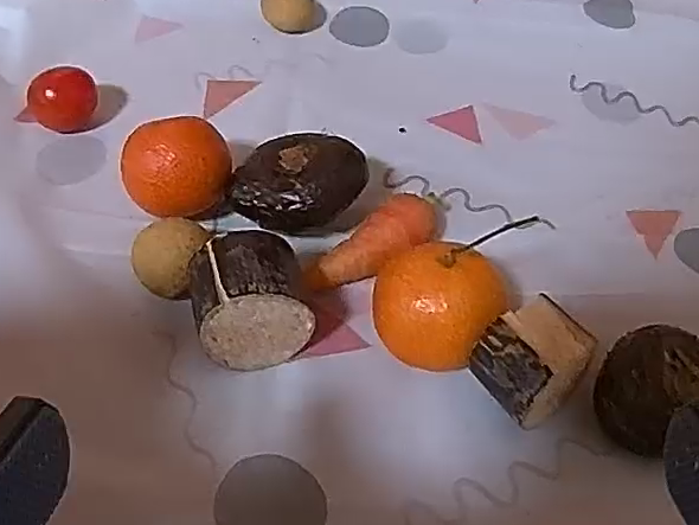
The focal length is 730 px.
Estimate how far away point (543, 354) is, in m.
0.188
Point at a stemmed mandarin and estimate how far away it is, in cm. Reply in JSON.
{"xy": [441, 307], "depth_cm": 20.2}
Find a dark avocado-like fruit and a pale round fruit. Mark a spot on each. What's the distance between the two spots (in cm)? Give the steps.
Dark avocado-like fruit: at (299, 180), depth ≈ 24.1 cm
Pale round fruit: at (171, 254), depth ≈ 22.3 cm
Offset across the image ≈ 4.5 cm
Depth offset = 24.1 - 22.3 = 1.8 cm
Straight-line distance = sqrt(offset across the image^2 + depth offset^2) = sqrt(4.5^2 + 1.8^2) = 4.8 cm
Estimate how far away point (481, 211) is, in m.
0.269
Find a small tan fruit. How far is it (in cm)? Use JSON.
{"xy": [287, 5], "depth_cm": 34.7}
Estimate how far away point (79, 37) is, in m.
0.335
